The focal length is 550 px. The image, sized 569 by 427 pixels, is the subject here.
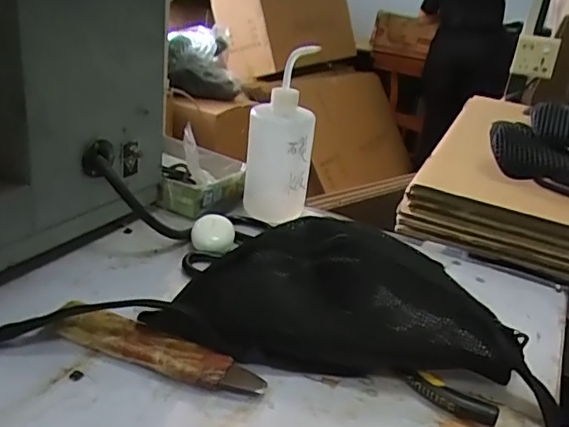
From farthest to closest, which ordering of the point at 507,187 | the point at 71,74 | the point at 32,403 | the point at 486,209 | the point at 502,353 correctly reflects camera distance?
the point at 507,187 → the point at 486,209 → the point at 71,74 → the point at 502,353 → the point at 32,403

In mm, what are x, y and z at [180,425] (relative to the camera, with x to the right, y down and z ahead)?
(-72, 147, 376)

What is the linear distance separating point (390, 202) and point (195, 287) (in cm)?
71.8

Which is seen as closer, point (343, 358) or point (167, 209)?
point (343, 358)

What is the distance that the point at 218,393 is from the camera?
406 millimetres

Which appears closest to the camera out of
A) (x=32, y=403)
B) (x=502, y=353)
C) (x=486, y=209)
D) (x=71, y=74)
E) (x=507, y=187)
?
(x=32, y=403)

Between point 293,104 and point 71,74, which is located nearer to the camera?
point 71,74

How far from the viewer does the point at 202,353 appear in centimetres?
42.3

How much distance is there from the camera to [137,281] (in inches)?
21.12

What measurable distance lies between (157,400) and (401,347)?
0.190 m

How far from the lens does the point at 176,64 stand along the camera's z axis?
232.9cm

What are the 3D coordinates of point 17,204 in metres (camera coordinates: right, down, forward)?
(-0.236, -0.008, 0.483)

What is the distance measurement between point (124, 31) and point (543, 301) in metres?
0.509

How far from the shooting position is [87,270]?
1.792 ft

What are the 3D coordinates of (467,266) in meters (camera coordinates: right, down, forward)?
(0.212, 0.061, 0.632)

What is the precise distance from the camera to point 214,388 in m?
0.407

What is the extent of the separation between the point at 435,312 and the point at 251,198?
304mm

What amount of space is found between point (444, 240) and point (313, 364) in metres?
0.295

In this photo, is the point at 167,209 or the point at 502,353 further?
the point at 167,209

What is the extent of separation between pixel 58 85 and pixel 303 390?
0.336m

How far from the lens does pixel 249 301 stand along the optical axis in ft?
1.486

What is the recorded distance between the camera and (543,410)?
1.360ft

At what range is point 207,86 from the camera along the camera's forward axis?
7.545ft
